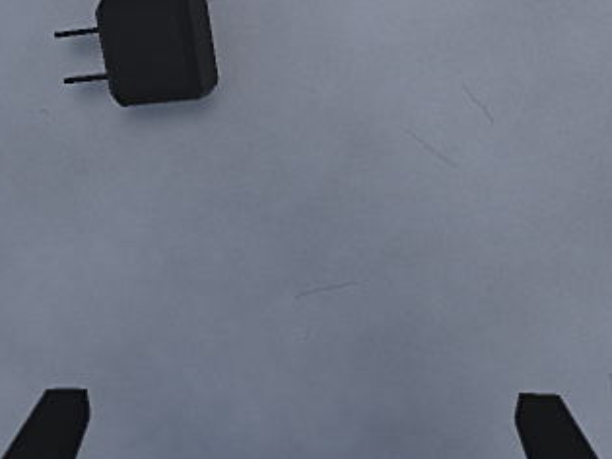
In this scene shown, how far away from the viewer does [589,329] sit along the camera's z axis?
19.3cm

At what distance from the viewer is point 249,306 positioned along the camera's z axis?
213 mm

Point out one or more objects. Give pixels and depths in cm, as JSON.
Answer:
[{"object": "plug", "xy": [154, 45], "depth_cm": 17.1}]

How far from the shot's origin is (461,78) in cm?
17.6

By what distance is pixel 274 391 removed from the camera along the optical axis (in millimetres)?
222

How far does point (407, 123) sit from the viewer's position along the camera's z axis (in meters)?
0.183

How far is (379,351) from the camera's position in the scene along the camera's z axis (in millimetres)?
209
